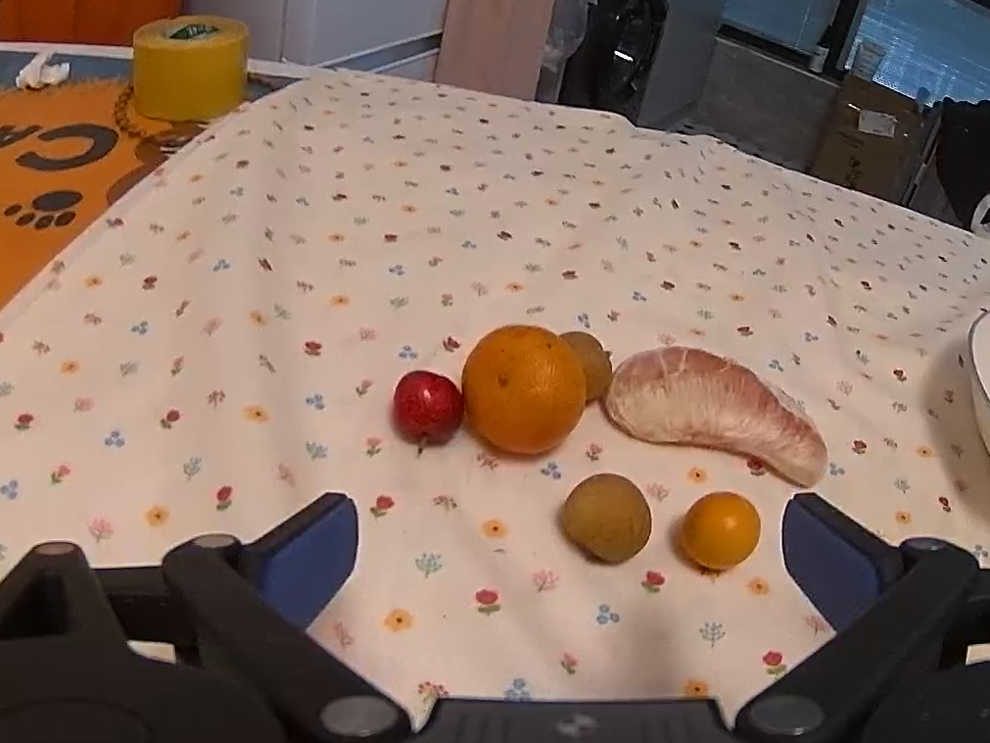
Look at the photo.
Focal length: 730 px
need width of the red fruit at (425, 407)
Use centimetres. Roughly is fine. around 2 centimetres
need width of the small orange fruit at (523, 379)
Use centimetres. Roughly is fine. around 4 centimetres
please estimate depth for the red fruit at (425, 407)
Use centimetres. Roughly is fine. around 23 centimetres
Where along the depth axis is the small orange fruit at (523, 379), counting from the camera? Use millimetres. around 233 millimetres
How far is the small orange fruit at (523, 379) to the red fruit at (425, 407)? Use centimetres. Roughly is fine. around 3 centimetres
